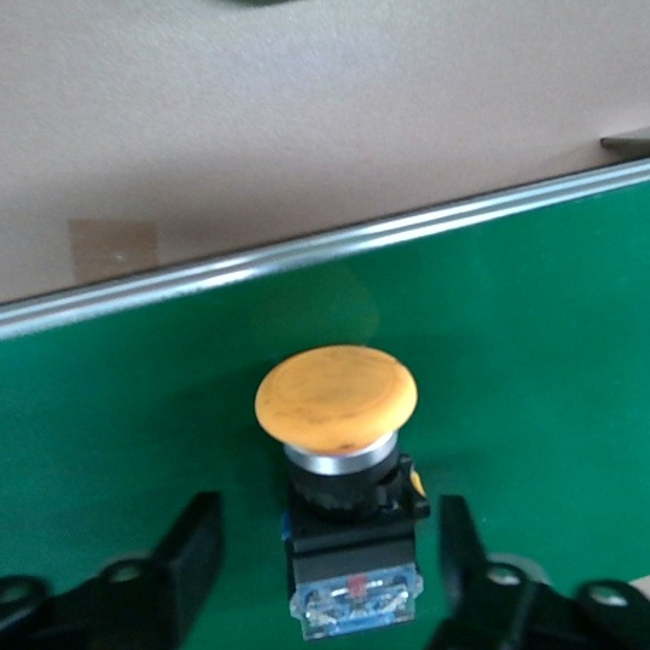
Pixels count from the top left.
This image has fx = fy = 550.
Input: Am I right that the yellow-capped button is wider than 20 millimetres? Return a boolean.
Output: True
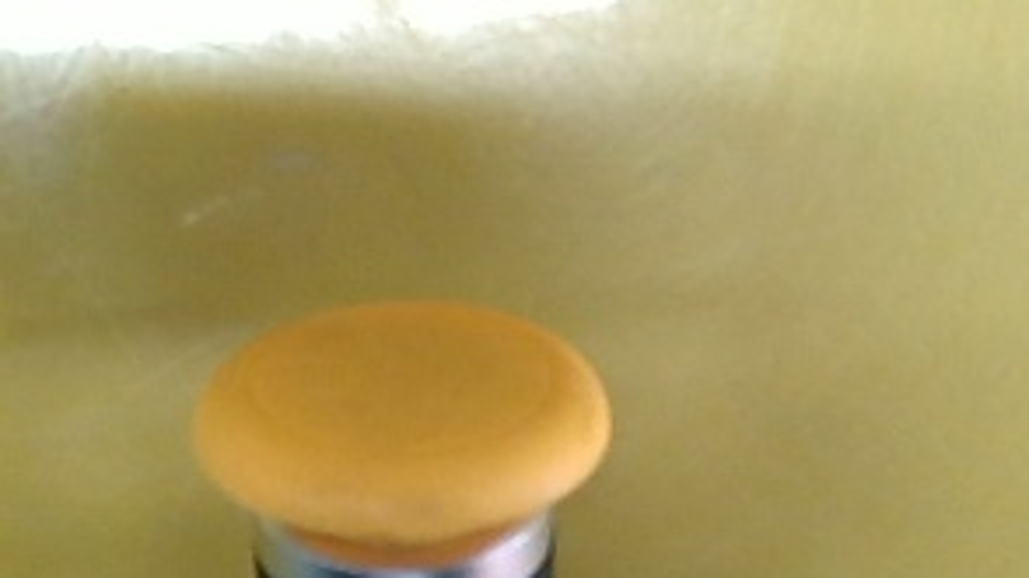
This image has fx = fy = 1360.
Input: Am I right that the yellow-orange round-capped push-button switch is wider than 100 millimetres? Return a boolean.
Output: False
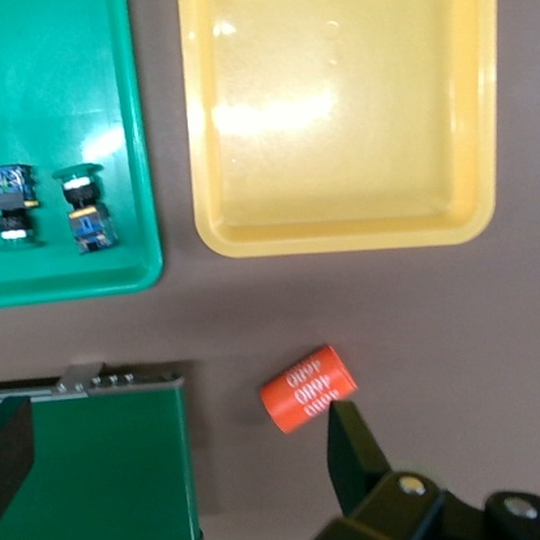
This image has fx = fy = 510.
Input: Am I right that the orange printed cylinder at (300,395) is wider than 70 millimetres? Return a boolean.
Output: False
